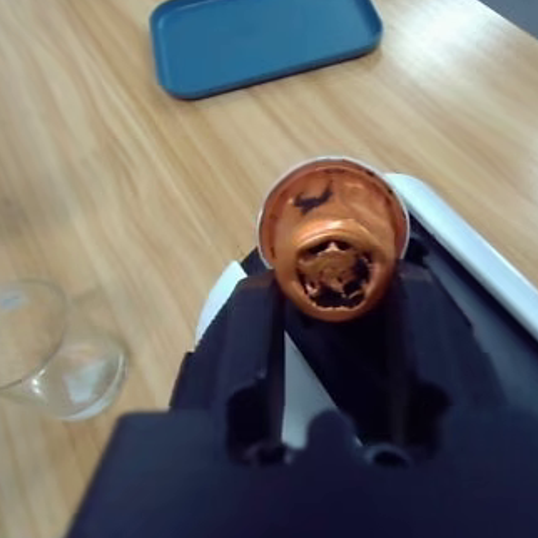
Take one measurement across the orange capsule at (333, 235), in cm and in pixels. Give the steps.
True size ≈ 3.4 cm
Edge pixels: (280, 289), (387, 182)
Apparent size = √((387 − 280)² + (289 − 182)²) = 151 px
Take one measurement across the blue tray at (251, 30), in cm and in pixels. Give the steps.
True size ≈ 24.6 cm
Edge pixels: (156, 56), (369, 0)
Apparent size = √((369 − 156)² + (56 − 0)²) = 220 px
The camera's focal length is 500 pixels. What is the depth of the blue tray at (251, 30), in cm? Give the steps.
Distance from the camera = focal length × true size / apparent size = 500 × 24.6 / 220 = 55.9 cm
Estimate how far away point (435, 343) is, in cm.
8.2
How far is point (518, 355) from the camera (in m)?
0.122
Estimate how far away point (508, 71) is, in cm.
48.7
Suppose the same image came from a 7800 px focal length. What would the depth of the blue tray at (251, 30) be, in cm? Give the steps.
Distance from the camera = focal length × true size / apparent size = 7800 × 24.6 / 220 = 872.2 cm
